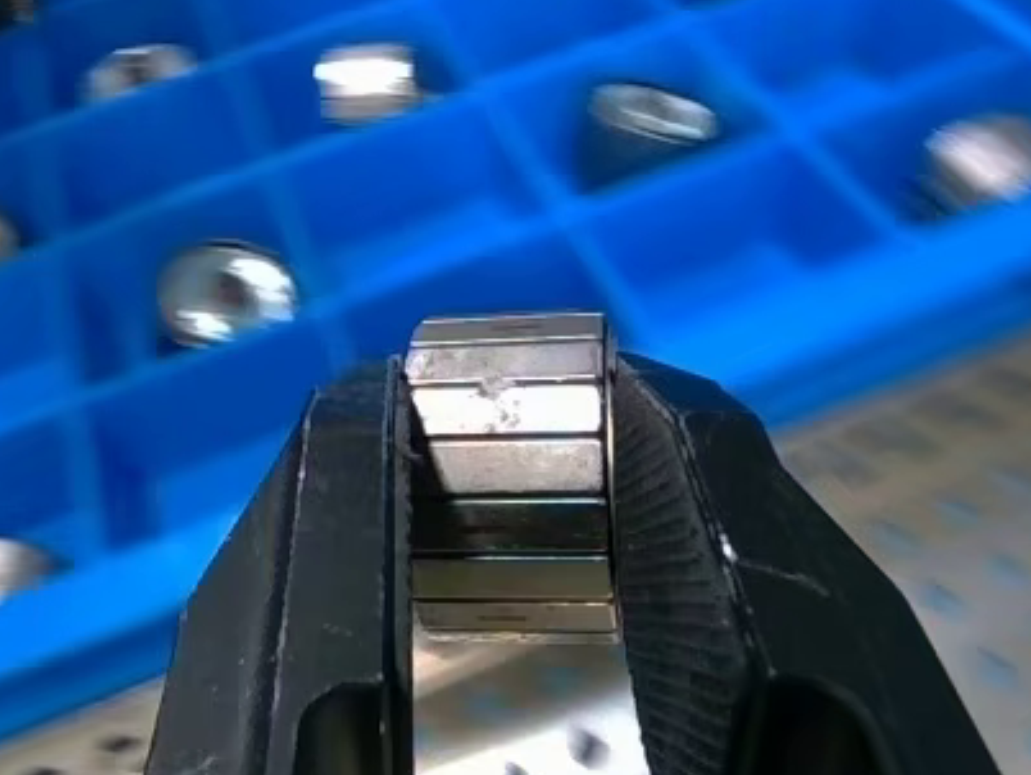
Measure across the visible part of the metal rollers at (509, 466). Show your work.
True size ≈ 3.1 cm
Edge pixels: (508, 317), (511, 635)
Size in the image = √((511 - 508)² + (635 - 317)²) = 318 px
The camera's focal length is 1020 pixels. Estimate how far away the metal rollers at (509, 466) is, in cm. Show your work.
Depth = focal length × true size / size in the image = 1020 × 3.1 / 318 = 9.9 cm
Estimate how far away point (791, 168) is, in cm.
20.6
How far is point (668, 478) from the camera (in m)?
0.076
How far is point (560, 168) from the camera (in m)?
0.234
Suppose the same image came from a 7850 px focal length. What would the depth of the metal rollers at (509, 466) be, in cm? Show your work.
Depth = focal length × true size / size in the image = 7850 × 3.1 / 318 = 76.5 cm
